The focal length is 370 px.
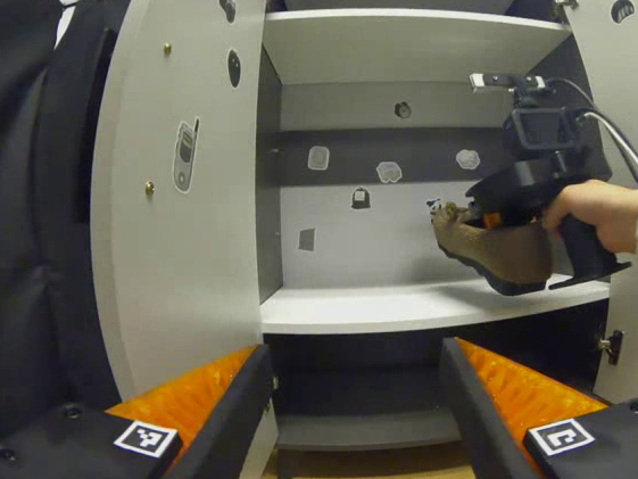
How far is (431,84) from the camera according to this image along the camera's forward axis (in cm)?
62.5

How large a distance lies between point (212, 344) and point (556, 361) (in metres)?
0.62

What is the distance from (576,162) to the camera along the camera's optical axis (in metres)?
0.28

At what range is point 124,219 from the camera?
0.581 ft

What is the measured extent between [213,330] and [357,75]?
57.1 cm

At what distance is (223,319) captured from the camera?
0.32m

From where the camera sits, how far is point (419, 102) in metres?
0.63

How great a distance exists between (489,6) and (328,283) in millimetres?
741

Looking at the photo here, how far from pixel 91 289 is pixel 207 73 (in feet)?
3.08

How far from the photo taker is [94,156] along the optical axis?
163 millimetres

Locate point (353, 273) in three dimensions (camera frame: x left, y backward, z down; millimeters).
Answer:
(-62, -669, 73)

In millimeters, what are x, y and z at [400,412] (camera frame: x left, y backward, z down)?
(-129, -555, 345)

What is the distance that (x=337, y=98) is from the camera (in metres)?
0.64

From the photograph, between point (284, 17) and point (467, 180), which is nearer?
point (284, 17)

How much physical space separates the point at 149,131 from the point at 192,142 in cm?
6.7

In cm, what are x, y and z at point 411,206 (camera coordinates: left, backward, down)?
(-16.9, -65.3, -6.7)

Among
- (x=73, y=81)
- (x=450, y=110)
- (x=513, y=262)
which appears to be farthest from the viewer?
(x=73, y=81)

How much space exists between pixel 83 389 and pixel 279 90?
115.7 centimetres

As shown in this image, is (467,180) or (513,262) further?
(467,180)

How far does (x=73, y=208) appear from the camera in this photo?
881 mm

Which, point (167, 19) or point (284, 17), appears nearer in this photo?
point (167, 19)

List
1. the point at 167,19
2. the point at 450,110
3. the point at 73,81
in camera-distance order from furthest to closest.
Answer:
the point at 73,81
the point at 450,110
the point at 167,19

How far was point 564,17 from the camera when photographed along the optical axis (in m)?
0.39
